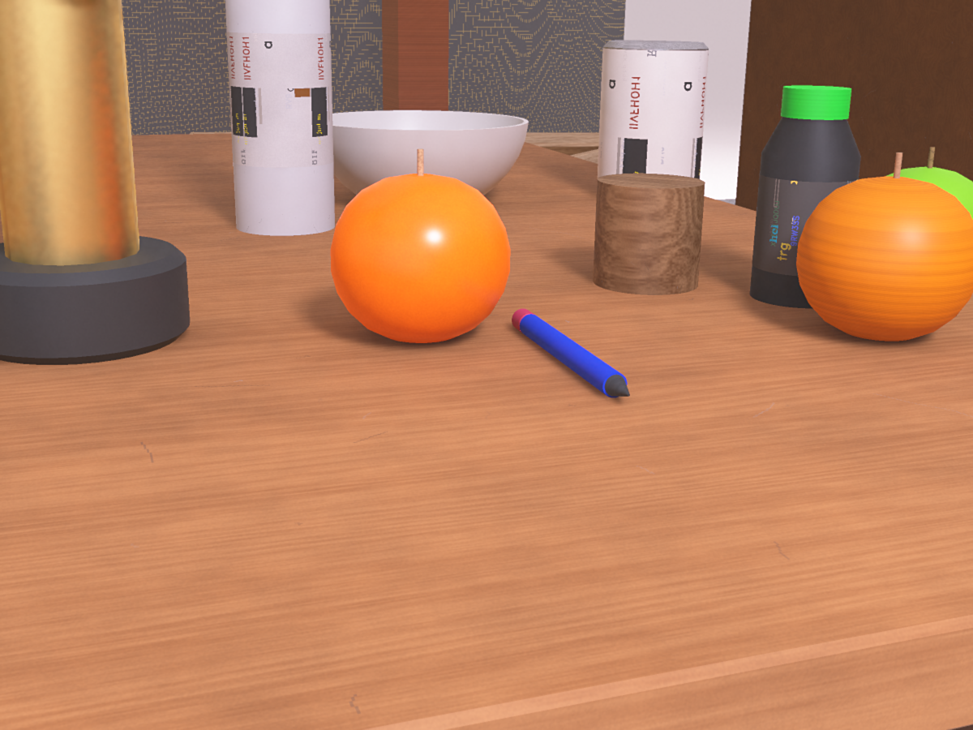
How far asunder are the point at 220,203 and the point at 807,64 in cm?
78.1

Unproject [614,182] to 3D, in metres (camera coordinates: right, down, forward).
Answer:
(0.062, -0.088, 0.556)

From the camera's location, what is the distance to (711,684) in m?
0.239

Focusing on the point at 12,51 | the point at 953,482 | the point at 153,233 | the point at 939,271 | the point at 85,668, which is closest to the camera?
the point at 85,668

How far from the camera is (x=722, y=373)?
1.424 ft

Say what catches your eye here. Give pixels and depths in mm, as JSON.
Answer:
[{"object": "can", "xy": [652, 107], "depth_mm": 790}, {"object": "pen", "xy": [572, 354], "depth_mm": 429}]

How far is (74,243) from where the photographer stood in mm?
434

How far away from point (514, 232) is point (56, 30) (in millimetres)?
341

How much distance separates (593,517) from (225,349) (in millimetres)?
201

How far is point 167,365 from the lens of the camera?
17.06 inches

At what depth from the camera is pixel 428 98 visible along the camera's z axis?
351.0 cm

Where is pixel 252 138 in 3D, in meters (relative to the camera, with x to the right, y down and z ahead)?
(-0.136, -0.131, 0.669)

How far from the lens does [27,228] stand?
0.432 m

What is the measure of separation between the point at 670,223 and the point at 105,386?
0.886 feet

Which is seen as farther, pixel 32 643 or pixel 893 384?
pixel 893 384

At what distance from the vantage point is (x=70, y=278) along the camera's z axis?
42.2 centimetres

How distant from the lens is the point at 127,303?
17.03 inches

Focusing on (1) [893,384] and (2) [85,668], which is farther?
(1) [893,384]
